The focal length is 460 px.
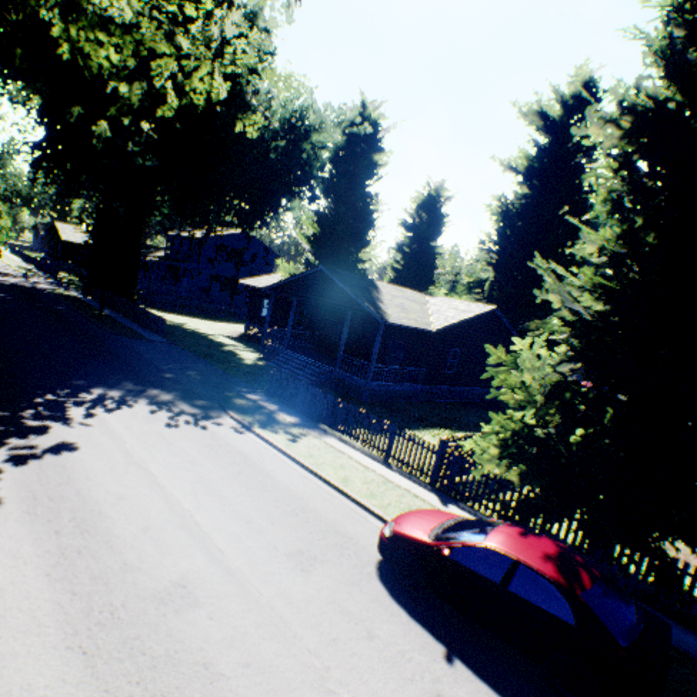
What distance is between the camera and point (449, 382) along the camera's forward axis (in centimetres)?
3006

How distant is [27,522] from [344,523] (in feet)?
21.5

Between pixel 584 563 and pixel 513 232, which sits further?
pixel 513 232

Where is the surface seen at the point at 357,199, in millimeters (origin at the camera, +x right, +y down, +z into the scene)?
(653, -12212, 37421)

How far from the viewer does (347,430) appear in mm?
17405

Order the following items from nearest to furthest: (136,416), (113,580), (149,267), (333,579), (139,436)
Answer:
(113,580), (333,579), (139,436), (136,416), (149,267)

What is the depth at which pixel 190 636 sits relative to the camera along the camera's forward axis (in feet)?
21.1

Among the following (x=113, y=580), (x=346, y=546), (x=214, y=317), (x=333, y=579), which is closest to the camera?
(x=113, y=580)

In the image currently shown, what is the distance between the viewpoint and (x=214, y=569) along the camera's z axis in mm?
8011

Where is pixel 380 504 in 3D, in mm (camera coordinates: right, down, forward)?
(813, 4118, 12169)

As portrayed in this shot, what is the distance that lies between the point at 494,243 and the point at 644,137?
1056 inches

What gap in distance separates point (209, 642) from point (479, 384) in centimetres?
2878

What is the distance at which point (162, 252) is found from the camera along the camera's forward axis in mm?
63241

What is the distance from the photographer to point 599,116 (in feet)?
37.1

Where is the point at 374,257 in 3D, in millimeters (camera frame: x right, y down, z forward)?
(2201, -7996, 40362)

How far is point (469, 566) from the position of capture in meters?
8.29

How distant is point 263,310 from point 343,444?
2838 centimetres

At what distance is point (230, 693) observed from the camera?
18.8ft

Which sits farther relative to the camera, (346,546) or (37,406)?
(37,406)

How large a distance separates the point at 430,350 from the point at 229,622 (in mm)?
22380

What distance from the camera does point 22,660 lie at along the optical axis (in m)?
5.37

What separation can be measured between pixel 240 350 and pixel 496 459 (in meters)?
22.4
